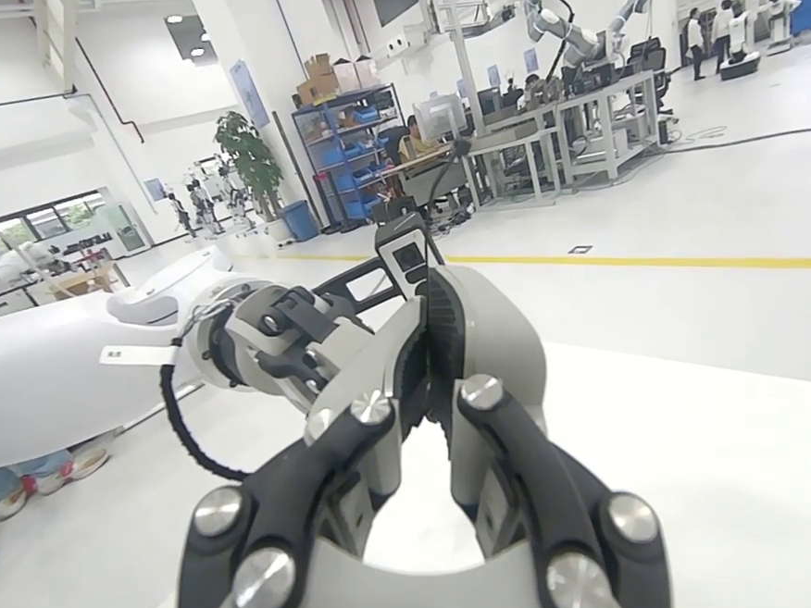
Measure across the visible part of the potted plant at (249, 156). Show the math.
Physical span ≈ 129.7 cm
Opposite edges: (223, 114), (281, 208)
Apparent span = √((281 − 223)² + (208 − 114)²) = 110 px
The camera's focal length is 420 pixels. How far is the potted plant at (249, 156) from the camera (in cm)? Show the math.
Distance = focal length × physical span / apparent span = 420 × 129.7 / 110 = 495.2 cm
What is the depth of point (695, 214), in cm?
259.9
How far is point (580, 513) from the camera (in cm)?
6.7
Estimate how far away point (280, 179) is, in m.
5.08
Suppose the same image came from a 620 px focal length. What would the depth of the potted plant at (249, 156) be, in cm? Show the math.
Distance = focal length × physical span / apparent span = 620 × 129.7 / 110 = 731.0 cm
